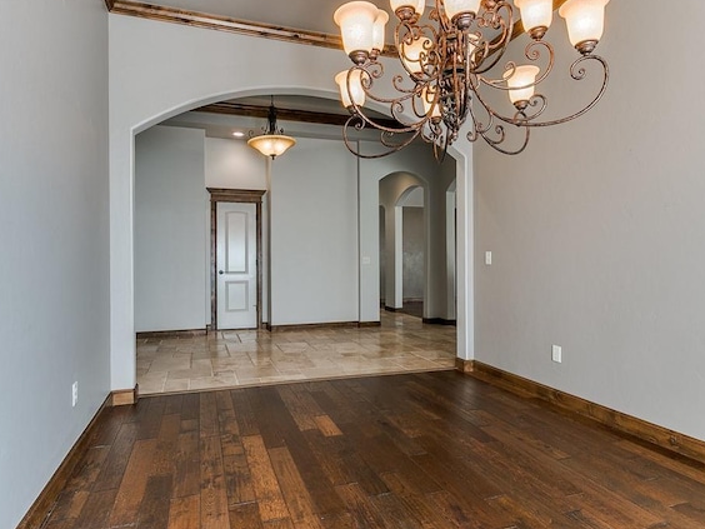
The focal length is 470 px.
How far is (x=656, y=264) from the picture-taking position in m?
2.80

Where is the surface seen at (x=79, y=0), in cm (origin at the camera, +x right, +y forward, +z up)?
(-161, 277, 156)

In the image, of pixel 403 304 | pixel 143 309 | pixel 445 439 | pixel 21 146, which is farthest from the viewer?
pixel 403 304

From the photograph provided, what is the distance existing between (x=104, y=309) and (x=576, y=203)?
354 cm

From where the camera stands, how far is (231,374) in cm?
467

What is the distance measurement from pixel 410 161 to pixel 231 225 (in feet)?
10.6

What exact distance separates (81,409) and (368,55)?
2.58 m

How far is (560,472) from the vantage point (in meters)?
2.45

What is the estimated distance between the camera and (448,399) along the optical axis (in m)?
3.75

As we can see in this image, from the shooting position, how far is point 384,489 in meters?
2.29

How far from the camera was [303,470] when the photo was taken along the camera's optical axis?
8.23ft

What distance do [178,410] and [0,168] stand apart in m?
2.37

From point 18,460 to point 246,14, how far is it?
11.3 ft

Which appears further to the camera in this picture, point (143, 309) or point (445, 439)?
point (143, 309)

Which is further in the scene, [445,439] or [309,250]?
[309,250]

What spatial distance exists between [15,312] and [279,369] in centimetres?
320

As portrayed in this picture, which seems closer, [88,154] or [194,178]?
[88,154]

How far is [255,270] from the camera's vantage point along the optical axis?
785cm

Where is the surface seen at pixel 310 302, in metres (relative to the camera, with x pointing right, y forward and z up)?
(-0.68, 7.69, -0.61)

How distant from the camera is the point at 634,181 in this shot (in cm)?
292

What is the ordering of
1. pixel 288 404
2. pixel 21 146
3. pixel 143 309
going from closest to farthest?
1. pixel 21 146
2. pixel 288 404
3. pixel 143 309

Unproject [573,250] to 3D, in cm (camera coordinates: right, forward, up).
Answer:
(162, 343, 10)

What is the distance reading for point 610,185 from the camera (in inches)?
122
